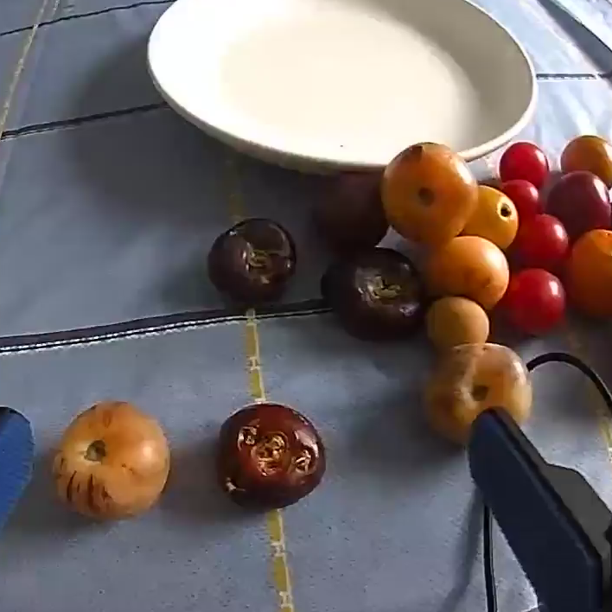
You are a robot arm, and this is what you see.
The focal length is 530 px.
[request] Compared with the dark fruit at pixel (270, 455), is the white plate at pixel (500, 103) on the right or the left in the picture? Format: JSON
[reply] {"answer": "right"}
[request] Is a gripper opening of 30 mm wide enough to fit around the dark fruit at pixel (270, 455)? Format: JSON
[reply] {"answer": false}
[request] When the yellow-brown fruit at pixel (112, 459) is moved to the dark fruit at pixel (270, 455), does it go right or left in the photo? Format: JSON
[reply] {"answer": "right"}
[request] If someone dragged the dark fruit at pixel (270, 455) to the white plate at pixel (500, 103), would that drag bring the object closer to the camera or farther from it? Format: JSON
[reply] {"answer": "farther"}
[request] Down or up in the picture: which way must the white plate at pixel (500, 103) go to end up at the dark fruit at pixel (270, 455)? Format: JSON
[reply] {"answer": "down"}
